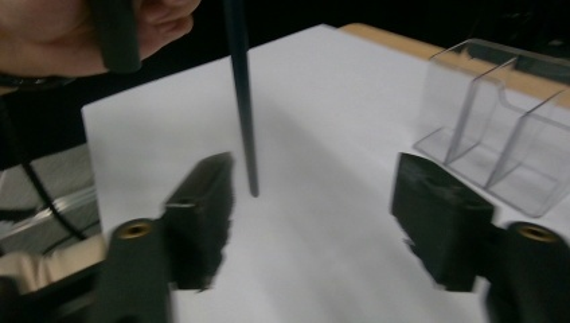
Of pixel (526, 37) and pixel (569, 117), the more remote from the camera is pixel (526, 37).
Looking through the camera, pixel (282, 28) is about 132.1 centimetres away.
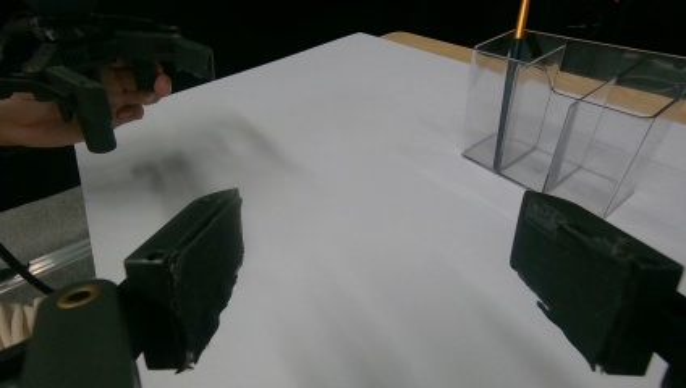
Of pixel (86, 159) and pixel (99, 275), the more remote from the camera is pixel (86, 159).
Looking through the camera, pixel (303, 338) is about 21.5 centimetres away.
